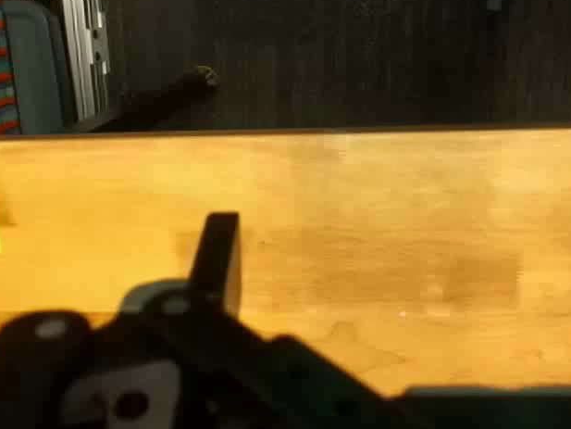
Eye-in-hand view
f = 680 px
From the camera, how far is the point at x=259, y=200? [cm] 53.5 centimeters
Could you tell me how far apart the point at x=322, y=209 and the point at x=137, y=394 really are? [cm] 41.8 centimeters
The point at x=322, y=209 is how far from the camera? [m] 0.528 meters
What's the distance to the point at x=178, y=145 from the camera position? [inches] 21.1 inches
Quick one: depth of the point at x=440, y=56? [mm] 1250 millimeters
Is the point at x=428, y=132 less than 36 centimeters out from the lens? no
